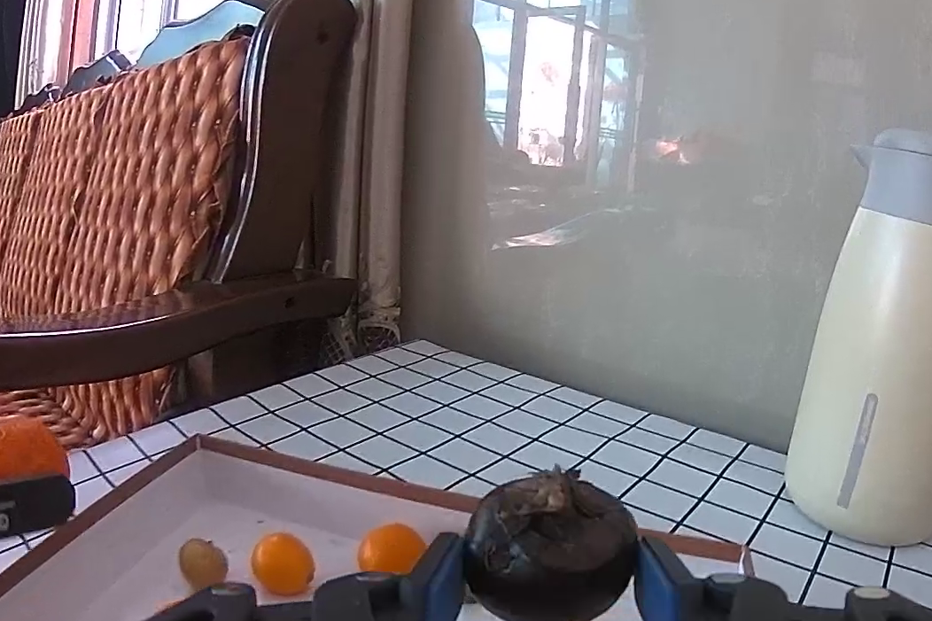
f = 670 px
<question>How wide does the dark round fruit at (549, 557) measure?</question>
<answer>3.6cm.</answer>
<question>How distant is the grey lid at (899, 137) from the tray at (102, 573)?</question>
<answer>53.8cm.</answer>
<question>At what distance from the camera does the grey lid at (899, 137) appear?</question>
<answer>35.9cm.</answer>
